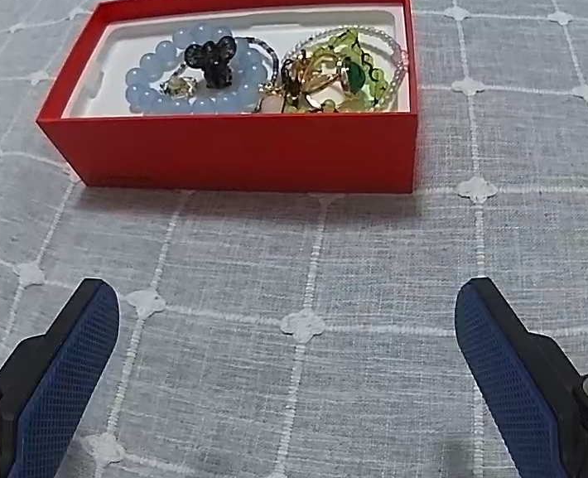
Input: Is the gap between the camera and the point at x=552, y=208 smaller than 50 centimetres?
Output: Yes.
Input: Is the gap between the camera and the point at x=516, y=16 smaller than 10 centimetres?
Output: No.
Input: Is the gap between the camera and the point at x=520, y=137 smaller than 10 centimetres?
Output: No.
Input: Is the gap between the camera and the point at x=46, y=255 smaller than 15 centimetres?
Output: No.
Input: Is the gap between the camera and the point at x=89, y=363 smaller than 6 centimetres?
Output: No.
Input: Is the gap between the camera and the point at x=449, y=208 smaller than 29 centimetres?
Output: Yes.
